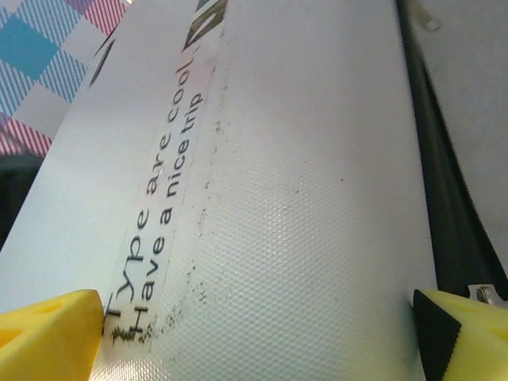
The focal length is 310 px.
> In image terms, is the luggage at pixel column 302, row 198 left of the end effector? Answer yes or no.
no
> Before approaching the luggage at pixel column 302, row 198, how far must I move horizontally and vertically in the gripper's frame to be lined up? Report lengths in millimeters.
14 millimeters to the right, 30 millimeters up
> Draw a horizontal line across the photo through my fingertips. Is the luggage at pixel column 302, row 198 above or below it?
above
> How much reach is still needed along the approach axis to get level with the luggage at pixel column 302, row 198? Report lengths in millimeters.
14 millimeters
